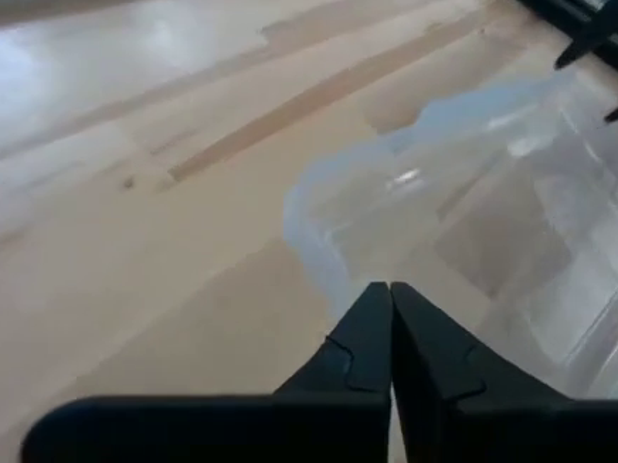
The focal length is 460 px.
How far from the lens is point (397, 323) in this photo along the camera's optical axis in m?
0.08

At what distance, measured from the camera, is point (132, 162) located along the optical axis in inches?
8.22

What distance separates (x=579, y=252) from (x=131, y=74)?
0.27 meters

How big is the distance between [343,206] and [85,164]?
4.53 inches

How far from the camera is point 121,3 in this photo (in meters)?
0.27

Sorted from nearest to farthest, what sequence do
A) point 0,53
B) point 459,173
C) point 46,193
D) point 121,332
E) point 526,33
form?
1. point 121,332
2. point 46,193
3. point 0,53
4. point 459,173
5. point 526,33

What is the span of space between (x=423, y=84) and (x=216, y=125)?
0.529ft

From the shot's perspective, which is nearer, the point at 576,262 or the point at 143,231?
the point at 143,231

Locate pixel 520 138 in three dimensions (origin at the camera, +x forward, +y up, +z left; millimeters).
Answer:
(317, 67, -153)

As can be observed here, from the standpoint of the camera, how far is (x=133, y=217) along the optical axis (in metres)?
0.19

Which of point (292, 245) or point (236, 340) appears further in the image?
point (292, 245)

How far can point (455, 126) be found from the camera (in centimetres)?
29.9

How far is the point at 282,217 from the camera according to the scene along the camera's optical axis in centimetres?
21.3

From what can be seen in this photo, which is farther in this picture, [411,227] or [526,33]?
[526,33]

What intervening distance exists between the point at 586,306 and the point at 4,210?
0.27m

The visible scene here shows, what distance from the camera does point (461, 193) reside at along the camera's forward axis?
26.0 centimetres

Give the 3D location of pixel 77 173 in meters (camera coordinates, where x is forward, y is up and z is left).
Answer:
(0.198, 0.024, 0.095)

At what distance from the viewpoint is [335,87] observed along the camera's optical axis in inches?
11.23

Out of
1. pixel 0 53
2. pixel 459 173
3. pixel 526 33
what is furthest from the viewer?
pixel 526 33

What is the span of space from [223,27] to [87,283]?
0.19 meters

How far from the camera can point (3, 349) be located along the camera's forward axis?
0.15m

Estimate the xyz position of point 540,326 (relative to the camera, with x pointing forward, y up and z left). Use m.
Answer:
(0.216, -0.047, -0.114)
